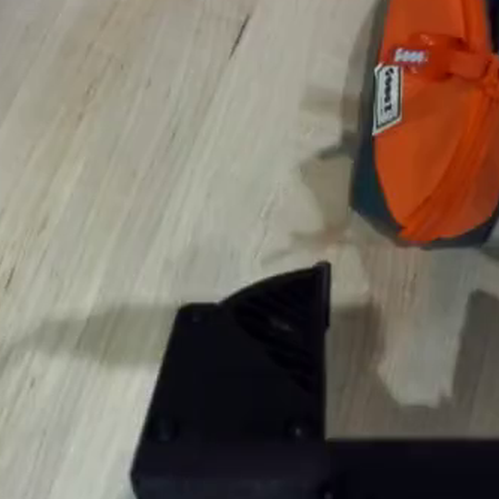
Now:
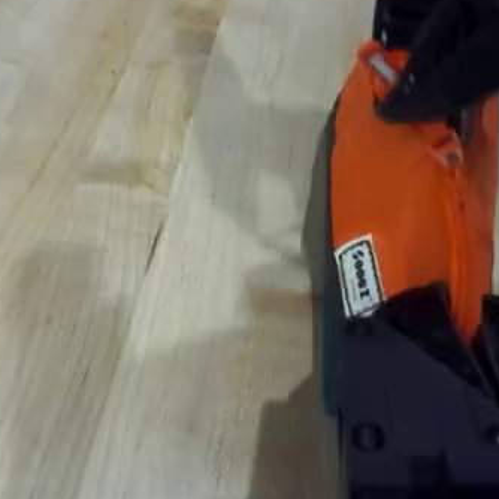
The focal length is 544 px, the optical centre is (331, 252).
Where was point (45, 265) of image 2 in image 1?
[149, 34]
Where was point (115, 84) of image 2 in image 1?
out of view
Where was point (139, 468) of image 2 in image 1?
[206, 209]
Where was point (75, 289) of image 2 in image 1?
[171, 59]
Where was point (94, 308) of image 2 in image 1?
[185, 78]
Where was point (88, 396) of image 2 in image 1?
[174, 148]
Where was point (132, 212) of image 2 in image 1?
out of view
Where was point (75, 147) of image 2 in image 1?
out of view
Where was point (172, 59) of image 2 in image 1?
out of view
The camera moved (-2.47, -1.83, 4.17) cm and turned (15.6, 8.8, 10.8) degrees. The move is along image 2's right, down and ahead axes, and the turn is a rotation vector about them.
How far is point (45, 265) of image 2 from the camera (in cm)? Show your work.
In image 1: (149, 34)
Lens distortion: small
Corrected for the turn = (149, 34) rotated by (-15.6, -8.8, -10.8) degrees = (40, 228)
Disparity in y = 228 - 265 = -37 px
Pixels from centre = 228 - 252 = -24 px
Depth = (focal length × move down - pixels from centre × move ahead) / disparity = (544 × (-1.83) - (-24) × 4.17) / (-37) = (-995.52 - (-100.08)) / (-37) = -895.44 / (-37) = 24.2 cm
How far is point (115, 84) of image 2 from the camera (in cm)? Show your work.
In image 1: out of view, so can't triangulate
Depth by eye ≈ 31.6 cm
